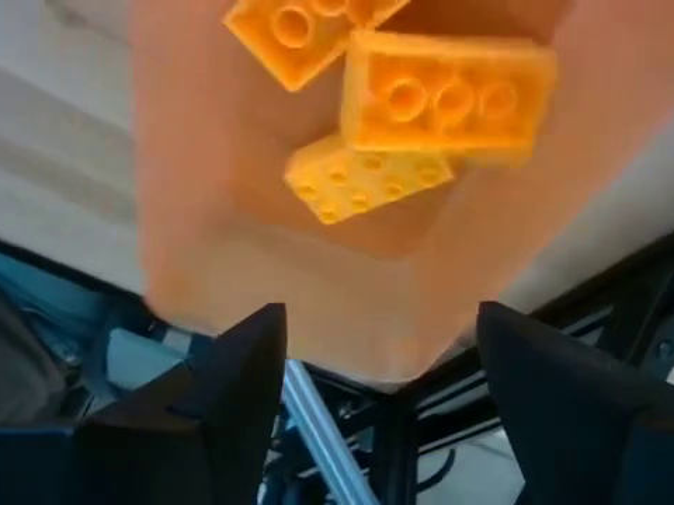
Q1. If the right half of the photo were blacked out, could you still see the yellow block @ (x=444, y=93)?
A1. No

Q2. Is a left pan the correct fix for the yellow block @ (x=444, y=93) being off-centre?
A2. No

